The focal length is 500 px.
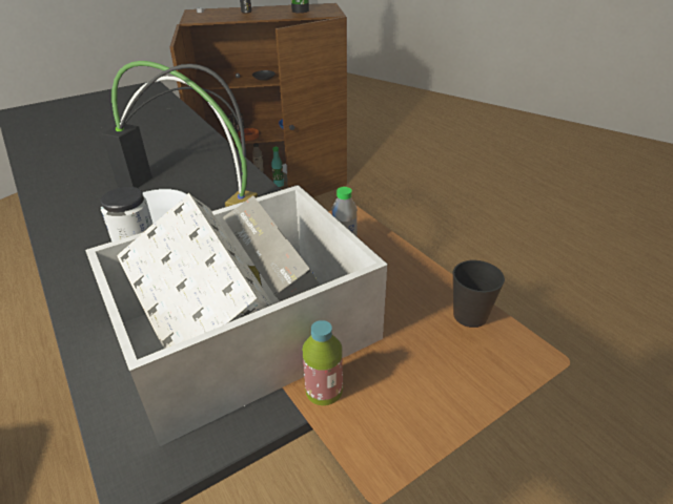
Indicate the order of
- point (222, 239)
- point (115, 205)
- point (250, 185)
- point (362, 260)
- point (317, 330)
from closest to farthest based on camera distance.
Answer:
point (317, 330), point (222, 239), point (362, 260), point (115, 205), point (250, 185)

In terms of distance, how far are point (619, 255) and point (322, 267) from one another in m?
1.934

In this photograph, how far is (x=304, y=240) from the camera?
3.412 ft

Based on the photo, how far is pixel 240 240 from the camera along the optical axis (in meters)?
0.857

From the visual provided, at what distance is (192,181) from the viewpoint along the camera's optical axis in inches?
54.16

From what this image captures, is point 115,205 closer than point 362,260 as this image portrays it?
No

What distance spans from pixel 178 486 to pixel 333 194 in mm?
2270

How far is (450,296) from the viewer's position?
3.245ft

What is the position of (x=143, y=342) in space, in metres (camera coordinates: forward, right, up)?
(0.897, -0.343, -0.162)

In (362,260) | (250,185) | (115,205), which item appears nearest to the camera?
(362,260)

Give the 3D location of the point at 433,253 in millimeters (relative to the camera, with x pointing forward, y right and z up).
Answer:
(2406, 464, -8)

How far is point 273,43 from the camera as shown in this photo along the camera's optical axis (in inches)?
107.01

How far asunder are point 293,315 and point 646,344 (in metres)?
1.740

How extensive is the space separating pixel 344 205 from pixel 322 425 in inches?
17.90

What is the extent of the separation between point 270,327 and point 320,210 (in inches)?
11.00

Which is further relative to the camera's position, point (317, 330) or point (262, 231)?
point (262, 231)

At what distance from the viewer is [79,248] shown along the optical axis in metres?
1.133

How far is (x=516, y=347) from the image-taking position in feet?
2.896

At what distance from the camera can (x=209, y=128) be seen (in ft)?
5.441

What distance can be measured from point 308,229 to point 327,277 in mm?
103

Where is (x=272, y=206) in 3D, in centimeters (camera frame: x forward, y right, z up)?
(98.3, -12.4, 8.9)

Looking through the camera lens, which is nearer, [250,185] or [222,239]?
[222,239]

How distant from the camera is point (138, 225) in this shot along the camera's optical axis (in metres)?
1.029
